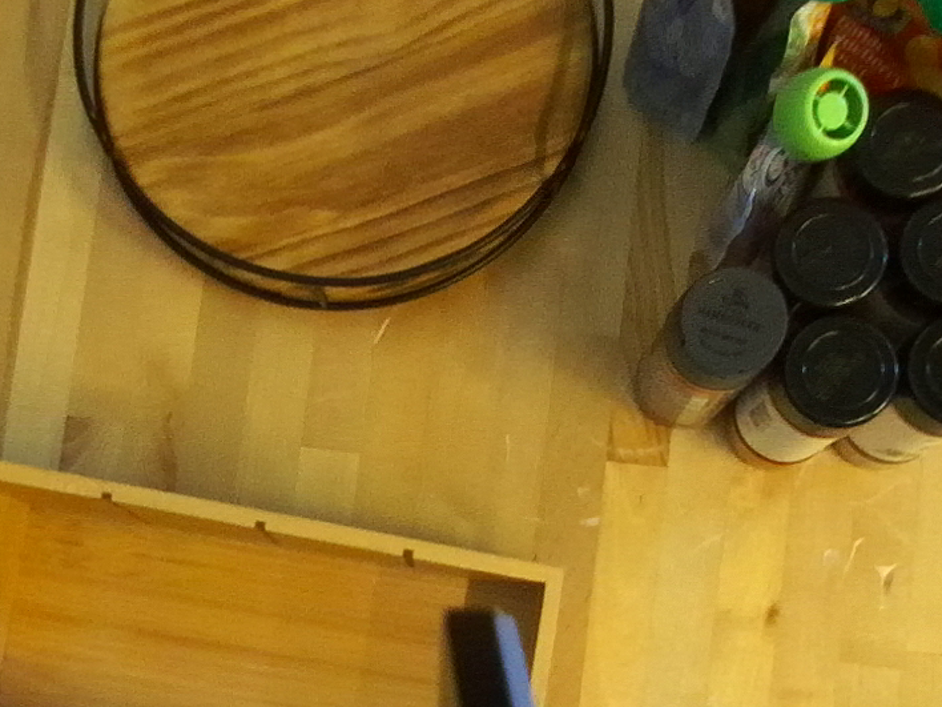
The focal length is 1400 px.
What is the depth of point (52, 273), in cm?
66.8
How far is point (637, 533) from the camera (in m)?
0.64
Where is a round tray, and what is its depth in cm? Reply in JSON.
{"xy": [341, 15], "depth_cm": 64.2}
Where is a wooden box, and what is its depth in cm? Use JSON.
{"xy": [172, 643], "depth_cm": 63.9}
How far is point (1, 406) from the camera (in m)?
0.66
